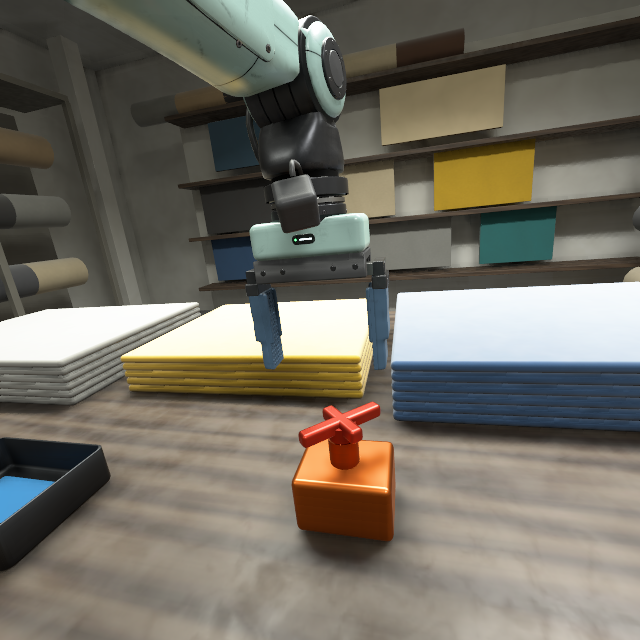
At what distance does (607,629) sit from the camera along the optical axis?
0.772ft

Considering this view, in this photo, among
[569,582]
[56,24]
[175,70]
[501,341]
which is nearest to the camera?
[569,582]

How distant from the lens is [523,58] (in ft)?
9.03

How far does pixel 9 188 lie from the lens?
305.3cm

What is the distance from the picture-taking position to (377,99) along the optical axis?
123.50 inches

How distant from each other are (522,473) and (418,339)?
9.01 inches

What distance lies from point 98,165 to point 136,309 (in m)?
3.45

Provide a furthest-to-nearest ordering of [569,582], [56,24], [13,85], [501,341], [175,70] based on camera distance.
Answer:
[175,70], [56,24], [13,85], [501,341], [569,582]

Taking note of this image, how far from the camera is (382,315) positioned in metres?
0.28

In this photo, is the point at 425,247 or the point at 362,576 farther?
the point at 425,247

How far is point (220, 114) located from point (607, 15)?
10.855ft

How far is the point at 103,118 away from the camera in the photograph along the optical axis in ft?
14.48

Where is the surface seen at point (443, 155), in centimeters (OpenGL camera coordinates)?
(109.0, 145.1, -297.0)

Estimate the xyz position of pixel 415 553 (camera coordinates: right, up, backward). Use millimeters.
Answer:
(86, -209, -302)

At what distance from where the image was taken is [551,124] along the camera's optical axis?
9.478ft

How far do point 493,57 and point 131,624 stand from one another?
145.05 inches

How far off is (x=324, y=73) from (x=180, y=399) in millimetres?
580

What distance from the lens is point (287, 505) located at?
1.207 feet

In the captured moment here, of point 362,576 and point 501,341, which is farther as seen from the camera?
point 501,341

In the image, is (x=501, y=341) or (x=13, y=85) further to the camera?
(x=13, y=85)

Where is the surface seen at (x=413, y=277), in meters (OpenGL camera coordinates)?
(0.896, 0.407, -3.226)

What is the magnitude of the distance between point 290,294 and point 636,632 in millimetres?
3752

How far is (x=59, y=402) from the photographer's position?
2.144 feet
